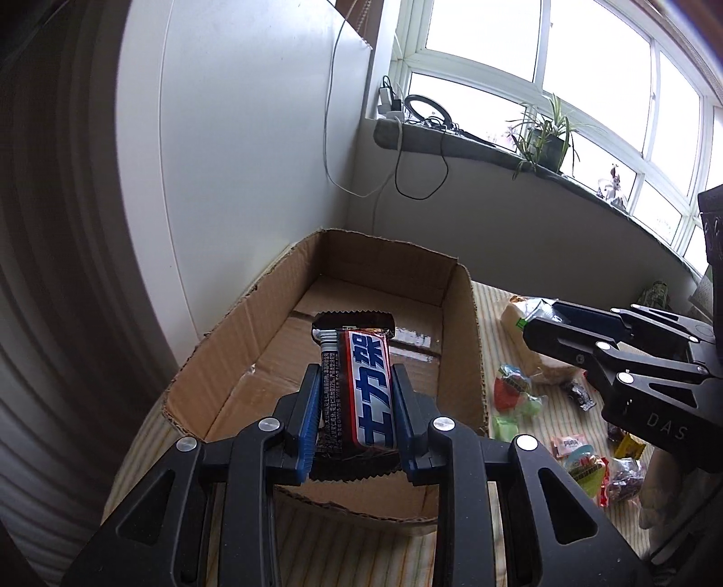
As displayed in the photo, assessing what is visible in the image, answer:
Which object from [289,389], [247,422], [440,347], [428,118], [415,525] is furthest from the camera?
[428,118]

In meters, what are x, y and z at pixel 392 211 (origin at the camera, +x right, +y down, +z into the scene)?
(0.100, -0.240, 0.720)

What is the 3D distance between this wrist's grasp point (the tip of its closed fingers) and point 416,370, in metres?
0.123

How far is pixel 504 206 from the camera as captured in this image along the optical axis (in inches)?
25.09

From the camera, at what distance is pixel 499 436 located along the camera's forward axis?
183 mm

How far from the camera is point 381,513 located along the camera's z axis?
0.134 meters

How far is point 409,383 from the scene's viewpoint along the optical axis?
4.05 inches

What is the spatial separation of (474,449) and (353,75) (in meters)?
0.634

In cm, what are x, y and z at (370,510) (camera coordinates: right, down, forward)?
(0.9, 12.9, 13.5)

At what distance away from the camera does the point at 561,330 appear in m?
0.110

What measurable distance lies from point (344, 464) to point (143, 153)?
193 millimetres

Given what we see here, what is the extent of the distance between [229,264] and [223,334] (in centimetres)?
12.0

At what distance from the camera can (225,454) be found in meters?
0.067

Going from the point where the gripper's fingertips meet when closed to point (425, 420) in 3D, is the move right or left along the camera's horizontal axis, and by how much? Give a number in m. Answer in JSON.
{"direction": "right", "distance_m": 0.023}

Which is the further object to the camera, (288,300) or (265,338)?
(288,300)

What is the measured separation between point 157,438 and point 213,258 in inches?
6.53

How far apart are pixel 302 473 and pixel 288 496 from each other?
0.046 m

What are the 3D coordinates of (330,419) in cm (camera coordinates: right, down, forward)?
(-0.9, 4.5, 9.7)

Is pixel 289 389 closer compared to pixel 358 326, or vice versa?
pixel 358 326

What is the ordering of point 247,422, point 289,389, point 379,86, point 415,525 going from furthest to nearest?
1. point 379,86
2. point 289,389
3. point 247,422
4. point 415,525

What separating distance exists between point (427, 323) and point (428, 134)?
54.8cm

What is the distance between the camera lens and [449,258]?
0.934 feet

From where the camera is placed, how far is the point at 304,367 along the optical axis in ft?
0.733

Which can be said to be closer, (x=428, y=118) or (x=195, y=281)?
(x=195, y=281)

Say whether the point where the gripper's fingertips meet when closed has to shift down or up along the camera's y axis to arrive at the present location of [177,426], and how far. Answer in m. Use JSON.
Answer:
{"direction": "down", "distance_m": 0.028}

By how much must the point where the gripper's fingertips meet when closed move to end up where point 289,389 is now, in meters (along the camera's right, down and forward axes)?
(-0.051, 0.034, 0.073)

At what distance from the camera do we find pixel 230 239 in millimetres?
255
